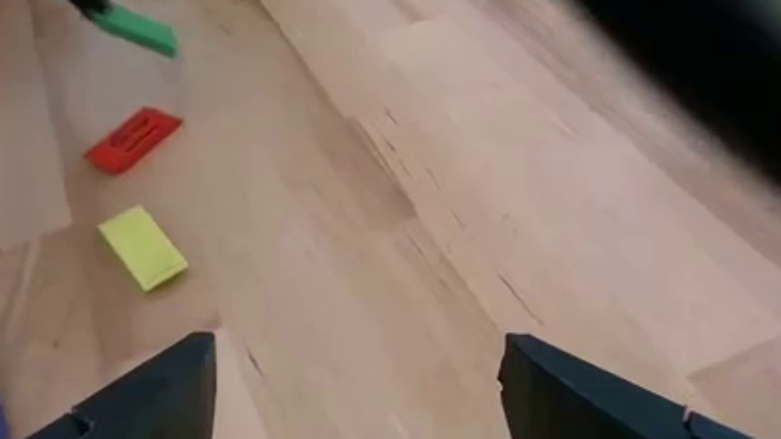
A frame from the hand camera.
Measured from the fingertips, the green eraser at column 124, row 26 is 31.3 cm away.
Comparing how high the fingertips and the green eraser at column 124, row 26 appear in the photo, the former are lower.
